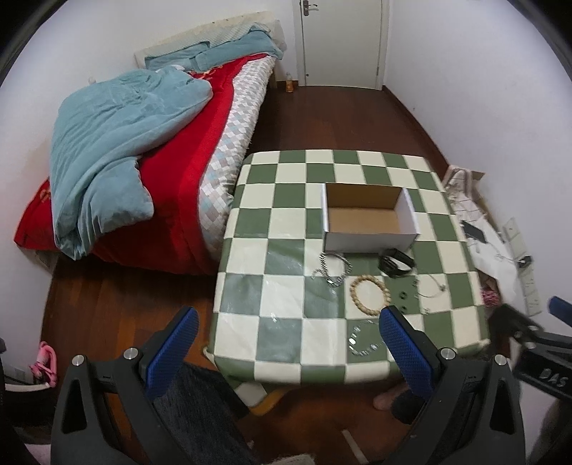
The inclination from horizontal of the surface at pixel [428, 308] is 0 degrees.
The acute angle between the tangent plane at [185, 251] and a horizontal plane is 72 degrees.
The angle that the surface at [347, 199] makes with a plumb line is 4 degrees.
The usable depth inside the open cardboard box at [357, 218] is 6.9cm.
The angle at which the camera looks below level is 56 degrees.
